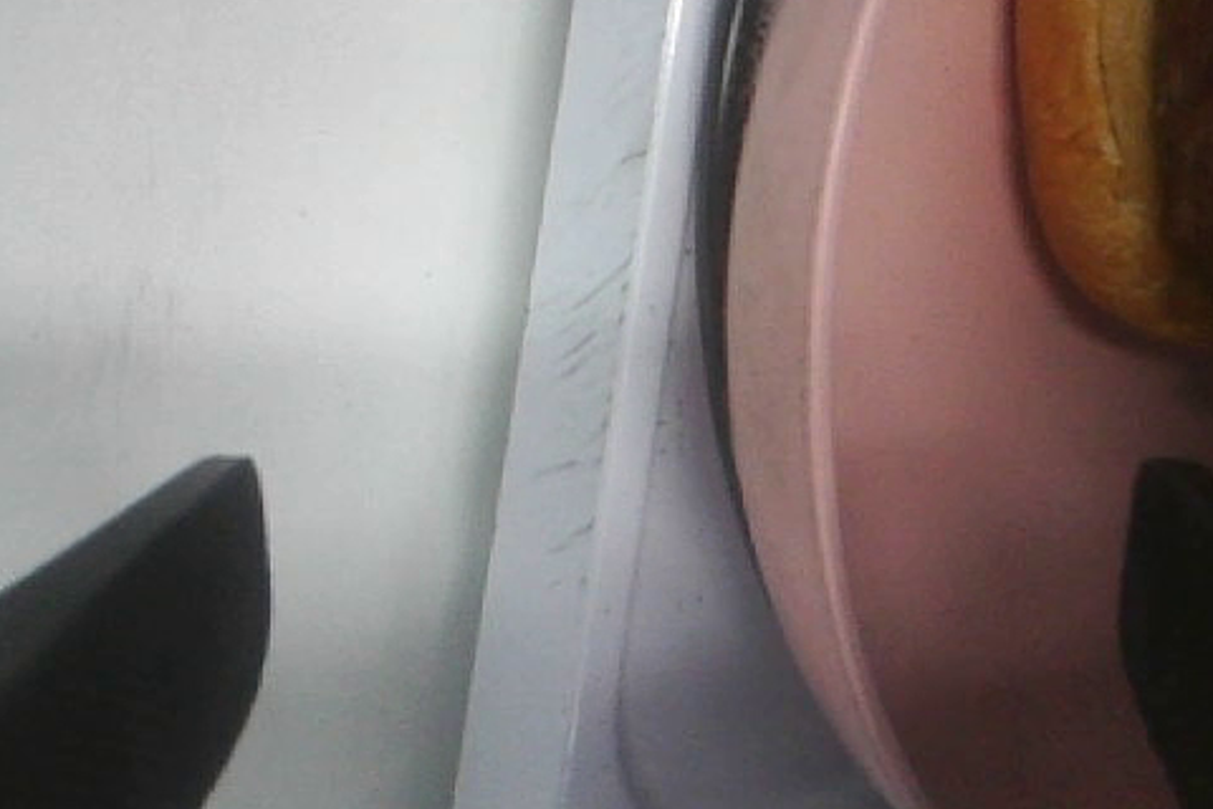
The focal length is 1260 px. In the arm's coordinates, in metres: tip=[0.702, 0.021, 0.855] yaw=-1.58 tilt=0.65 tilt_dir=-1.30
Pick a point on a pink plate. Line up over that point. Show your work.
Pink plate: at (905, 496)
Where the gripper would land: (317, 315)
Offset right in the picture ≈ 0.071 m
Offset up in the picture ≈ -0.027 m
Picture right, in the arm's axes = (cos(yaw), sin(yaw)) = (cos(-1.58), sin(-1.58)) = (-0.009, -1.000)
Picture up, in the arm's axes = (-sin(yaw), cos(yaw)) = (1.000, -0.009)
Move = offset right * picture right + offset up * picture up = 0.071 * (-0.009, -1.000) + (-0.027) * (1.000, -0.009) = (-0.028, -0.071) m
Target = tip + move = (0.702, 0.021) + (-0.028, -0.071) = (0.674, -0.050) m
Distance to move = sqrt((-0.028)^2 + (-0.071)^2) = 0.076 m
Already lined up (within 0.02 m)? 0.076 >= 0.02, so no
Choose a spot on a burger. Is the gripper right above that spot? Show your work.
Burger: at (1209, 39)
Where the gripper would land: (317, 315)
Offset right in the picture ≈ 0.103 m
Offset up in the picture ≈ 0.045 m
Picture right, in the arm's axes = (cos(yaw), sin(yaw)) = (cos(-1.58), sin(-1.58)) = (-0.009, -1.000)
Picture up, in the arm's axes = (-sin(yaw), cos(yaw)) = (1.000, -0.009)
Move = offset right * picture right + offset up * picture up = 0.103 * (-0.009, -1.000) + 0.045 * (1.000, -0.009) = (0.044, -0.103) m
Target = tip + move = (0.702, 0.021) + (0.044, -0.103) = (0.746, -0.082) m
Distance to move = sqrt(0.044^2 + (-0.103)^2) = 0.112 m
Lined up (within 0.02 m)? 0.112 >= 0.02, so no
